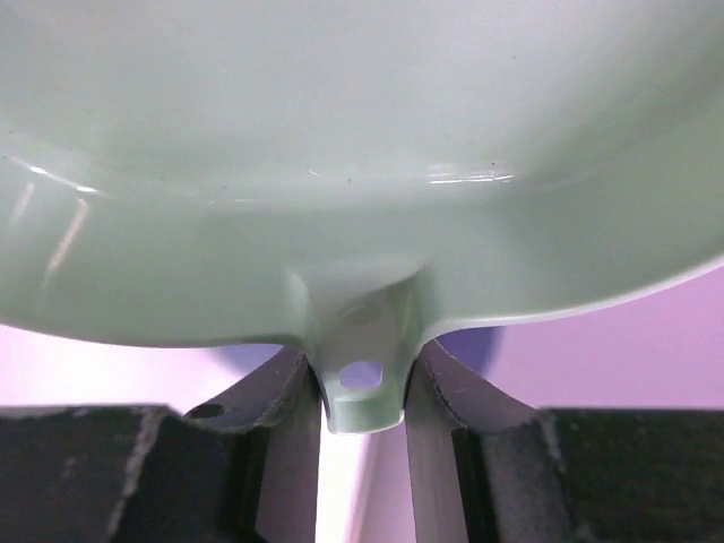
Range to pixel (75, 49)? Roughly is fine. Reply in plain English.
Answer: Roughly 8 centimetres.
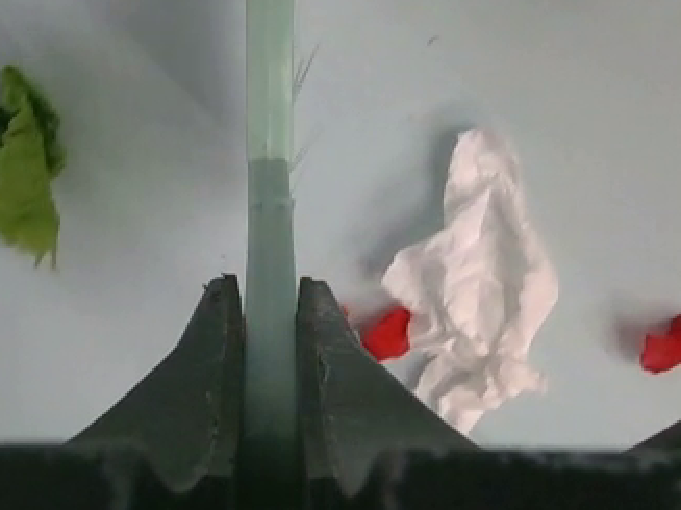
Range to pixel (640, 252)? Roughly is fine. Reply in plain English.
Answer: Roughly 33 centimetres.
